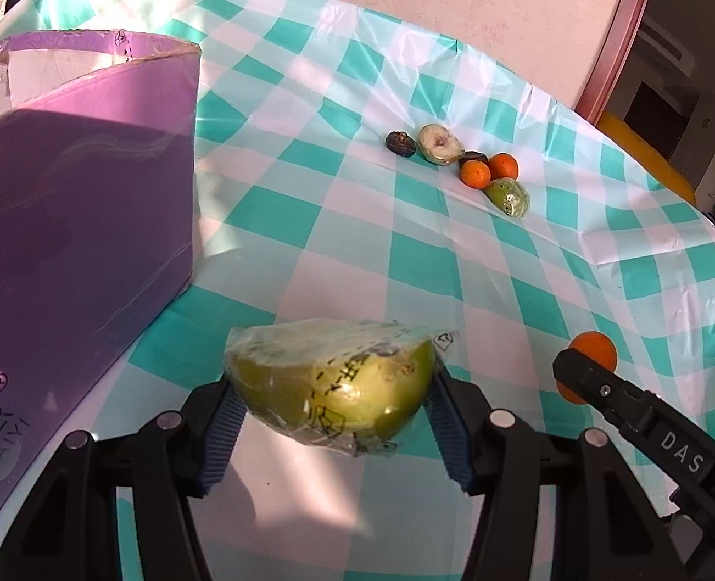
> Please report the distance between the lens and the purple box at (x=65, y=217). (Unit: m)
0.064
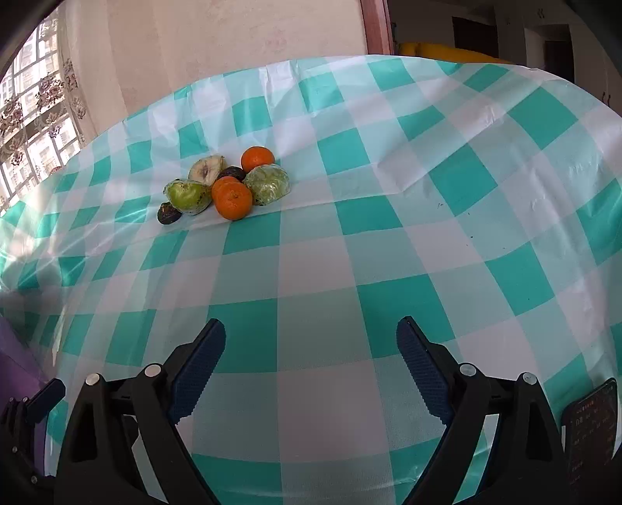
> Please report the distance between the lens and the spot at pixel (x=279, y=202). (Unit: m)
0.267
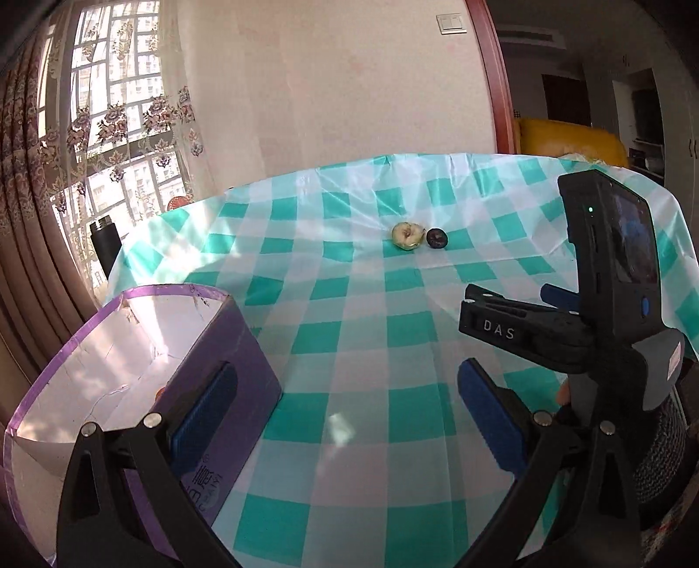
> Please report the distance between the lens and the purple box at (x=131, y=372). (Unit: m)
0.285
